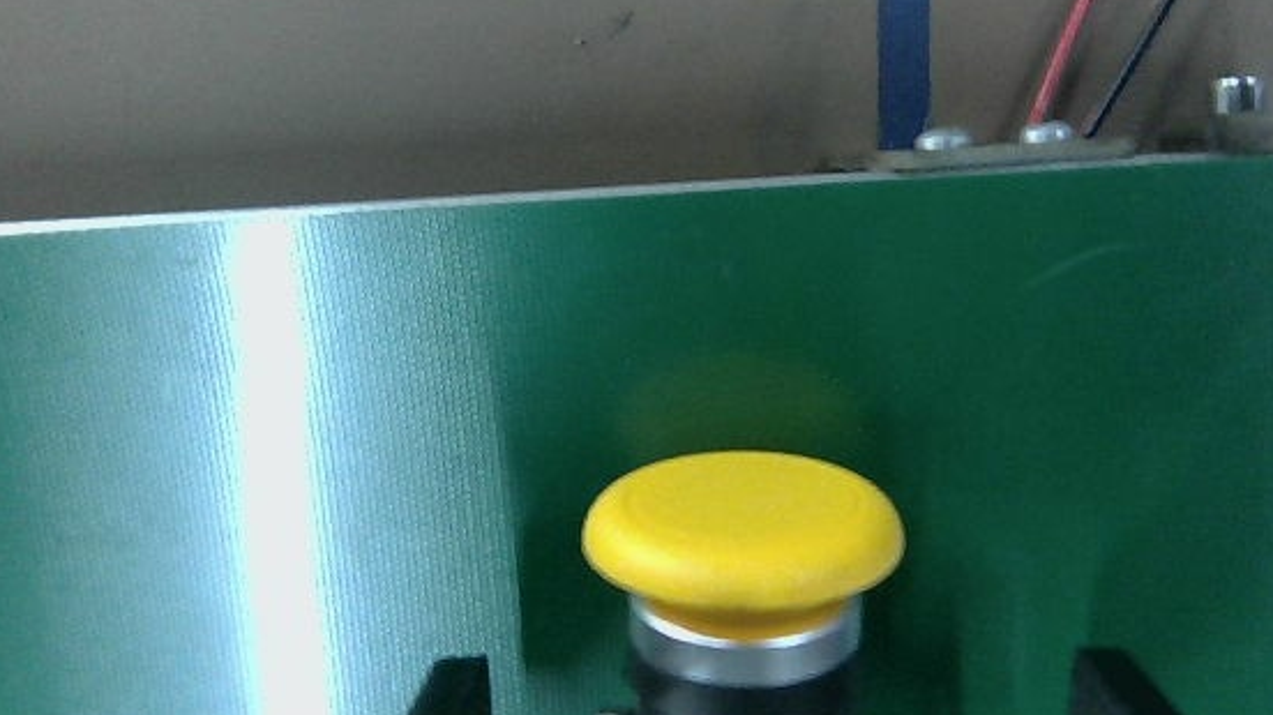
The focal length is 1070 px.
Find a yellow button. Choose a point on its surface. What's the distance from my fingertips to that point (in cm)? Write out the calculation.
Where the fingertips would meet: at (777, 696), depth ≈ 16.0 cm
Yellow button: at (746, 545), depth ≈ 13.0 cm
Ahead = object depth − fingertip depth = 13.0 − 16.0 = -3.0 cm
Right of the fingertips ≈ -0.6 cm
Down from the fingertips ≈ -3.0 cm
Straight-line distance = √(ahead² + right² + down²) = √((-3.0)² + (-0.6)² + (-3.0)²) = 4.3 cm
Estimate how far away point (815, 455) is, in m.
0.151
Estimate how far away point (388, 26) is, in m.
0.211
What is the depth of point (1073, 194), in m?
0.144
